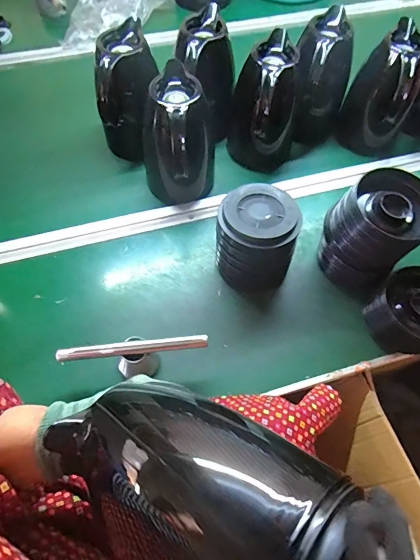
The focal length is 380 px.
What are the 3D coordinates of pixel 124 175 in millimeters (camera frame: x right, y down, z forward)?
(-172, -210, 764)

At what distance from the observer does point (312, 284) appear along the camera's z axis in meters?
0.66

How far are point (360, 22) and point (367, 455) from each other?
38.75 inches

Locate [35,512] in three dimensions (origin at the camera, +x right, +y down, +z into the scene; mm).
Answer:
(-171, 227, 370)

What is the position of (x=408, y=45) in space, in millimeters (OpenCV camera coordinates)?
(339, -400, 645)

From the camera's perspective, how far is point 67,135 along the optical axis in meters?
0.82

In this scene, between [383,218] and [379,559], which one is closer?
[379,559]

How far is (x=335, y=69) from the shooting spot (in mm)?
691

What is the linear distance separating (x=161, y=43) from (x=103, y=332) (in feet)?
2.41

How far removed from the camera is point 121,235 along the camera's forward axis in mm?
676

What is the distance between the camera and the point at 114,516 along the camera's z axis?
28.9 cm

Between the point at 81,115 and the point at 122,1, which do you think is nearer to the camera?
the point at 81,115

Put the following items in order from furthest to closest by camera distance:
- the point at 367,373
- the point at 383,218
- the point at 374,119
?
the point at 374,119 → the point at 367,373 → the point at 383,218

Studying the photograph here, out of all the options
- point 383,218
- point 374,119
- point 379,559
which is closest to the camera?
point 379,559

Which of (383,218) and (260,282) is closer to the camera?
(383,218)

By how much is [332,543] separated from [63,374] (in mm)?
485

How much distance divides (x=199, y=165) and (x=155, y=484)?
50.9 centimetres

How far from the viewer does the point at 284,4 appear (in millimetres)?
1094

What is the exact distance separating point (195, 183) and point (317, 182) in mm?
242

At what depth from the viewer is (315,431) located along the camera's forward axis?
461 millimetres

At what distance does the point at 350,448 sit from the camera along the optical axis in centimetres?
60.6

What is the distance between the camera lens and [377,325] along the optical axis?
0.58 metres

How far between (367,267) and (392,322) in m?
0.10
